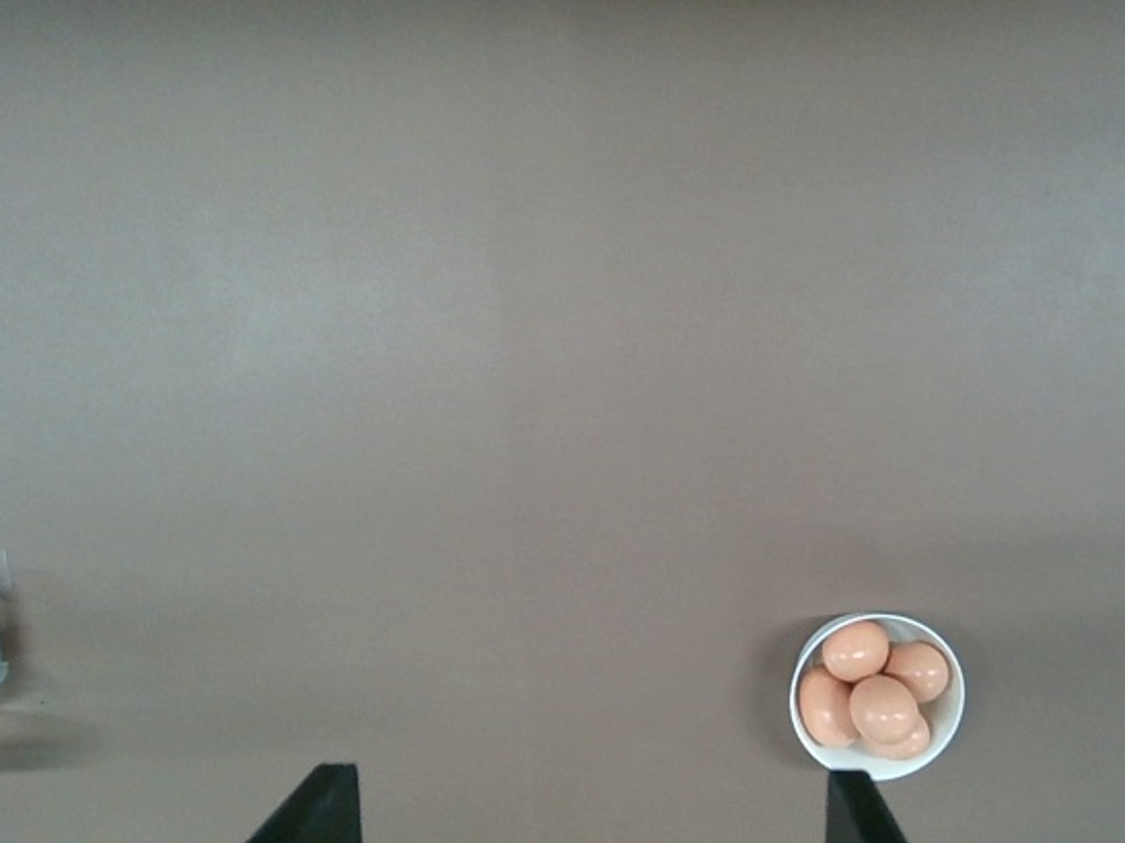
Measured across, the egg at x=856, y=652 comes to 4.6 cm.
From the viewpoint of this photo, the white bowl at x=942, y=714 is 54.3 cm away.
